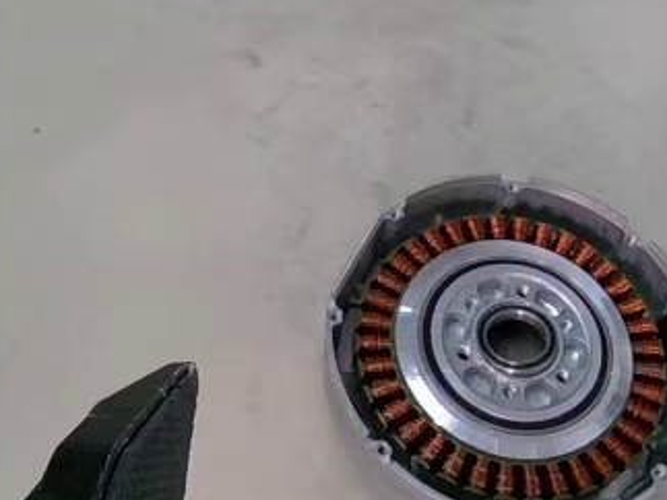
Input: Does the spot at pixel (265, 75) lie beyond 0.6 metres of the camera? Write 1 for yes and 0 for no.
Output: 0
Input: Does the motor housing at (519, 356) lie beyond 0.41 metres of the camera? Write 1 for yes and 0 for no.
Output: 0
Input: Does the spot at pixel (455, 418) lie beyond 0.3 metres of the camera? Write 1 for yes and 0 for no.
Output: 0
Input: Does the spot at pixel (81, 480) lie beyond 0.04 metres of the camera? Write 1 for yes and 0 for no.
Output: 1
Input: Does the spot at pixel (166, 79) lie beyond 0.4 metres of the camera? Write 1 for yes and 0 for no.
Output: 0
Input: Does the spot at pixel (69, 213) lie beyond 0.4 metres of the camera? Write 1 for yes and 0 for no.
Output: 0
